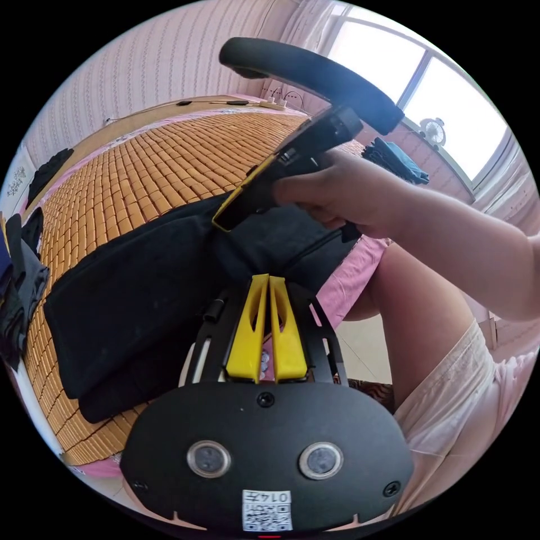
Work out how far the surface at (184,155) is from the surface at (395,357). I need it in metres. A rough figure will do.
The distance is about 0.70 metres.
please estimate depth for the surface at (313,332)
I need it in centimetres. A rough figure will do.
I'd say 8 centimetres.
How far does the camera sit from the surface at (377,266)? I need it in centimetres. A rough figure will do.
The surface at (377,266) sits about 34 centimetres away.
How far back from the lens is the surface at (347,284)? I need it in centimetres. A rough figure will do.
I'd say 25 centimetres.
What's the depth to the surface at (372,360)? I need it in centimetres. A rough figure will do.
Roughly 77 centimetres.
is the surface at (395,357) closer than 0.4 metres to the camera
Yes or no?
yes
